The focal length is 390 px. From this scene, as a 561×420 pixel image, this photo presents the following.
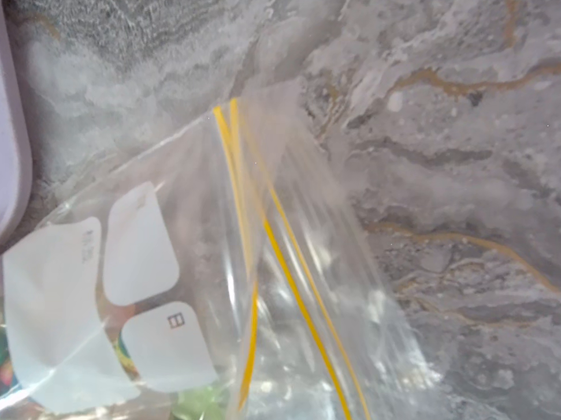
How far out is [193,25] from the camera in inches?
5.14

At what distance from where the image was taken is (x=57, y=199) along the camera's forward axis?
0.448ft

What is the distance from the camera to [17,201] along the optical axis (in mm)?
123

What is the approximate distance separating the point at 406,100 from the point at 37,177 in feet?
0.428

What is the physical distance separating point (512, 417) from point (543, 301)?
0.036 metres

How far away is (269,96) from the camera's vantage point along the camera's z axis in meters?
0.130

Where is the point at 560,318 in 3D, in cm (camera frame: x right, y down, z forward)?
(8.1, 3.1, 13.0)

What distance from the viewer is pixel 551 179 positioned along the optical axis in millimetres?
128

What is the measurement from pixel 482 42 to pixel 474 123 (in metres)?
0.020

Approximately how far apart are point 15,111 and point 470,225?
0.495ft

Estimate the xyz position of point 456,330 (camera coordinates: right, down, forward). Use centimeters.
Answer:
(5.4, 3.6, 13.2)

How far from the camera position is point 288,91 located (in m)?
0.130

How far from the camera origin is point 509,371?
5.18 inches

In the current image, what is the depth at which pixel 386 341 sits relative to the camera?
13.3cm

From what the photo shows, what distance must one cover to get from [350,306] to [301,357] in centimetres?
2.4

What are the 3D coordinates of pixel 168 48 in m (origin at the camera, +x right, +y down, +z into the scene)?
(-0.038, -0.050, 0.131)

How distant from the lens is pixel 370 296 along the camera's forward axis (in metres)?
0.132

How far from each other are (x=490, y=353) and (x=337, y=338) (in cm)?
4.6
